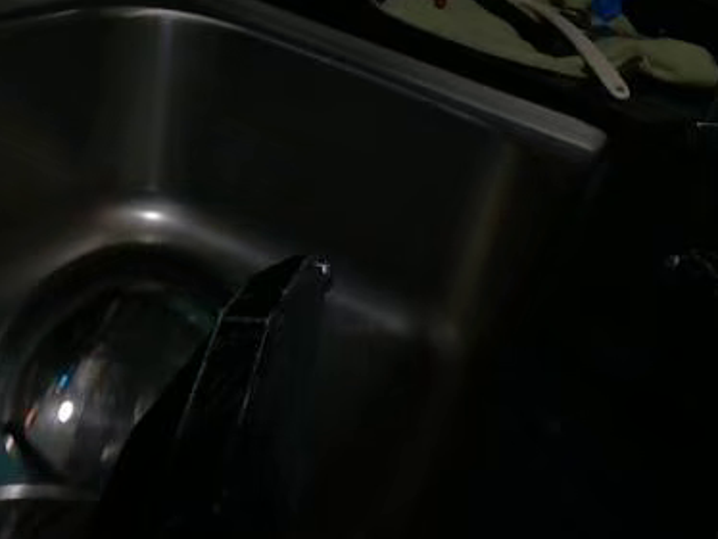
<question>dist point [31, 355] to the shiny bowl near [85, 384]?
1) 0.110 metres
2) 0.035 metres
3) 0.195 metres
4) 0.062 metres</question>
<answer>2) 0.035 metres</answer>
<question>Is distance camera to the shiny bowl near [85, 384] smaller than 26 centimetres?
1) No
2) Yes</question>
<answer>1) No</answer>
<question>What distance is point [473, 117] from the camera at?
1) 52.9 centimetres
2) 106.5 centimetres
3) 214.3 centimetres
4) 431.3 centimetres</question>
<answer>1) 52.9 centimetres</answer>
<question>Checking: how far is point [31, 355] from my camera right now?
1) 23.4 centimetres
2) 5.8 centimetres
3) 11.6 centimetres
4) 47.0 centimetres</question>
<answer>4) 47.0 centimetres</answer>
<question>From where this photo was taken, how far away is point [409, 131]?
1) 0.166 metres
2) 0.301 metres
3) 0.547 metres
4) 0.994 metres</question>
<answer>3) 0.547 metres</answer>
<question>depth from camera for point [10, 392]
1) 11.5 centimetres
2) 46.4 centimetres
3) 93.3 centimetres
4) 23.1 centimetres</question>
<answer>2) 46.4 centimetres</answer>
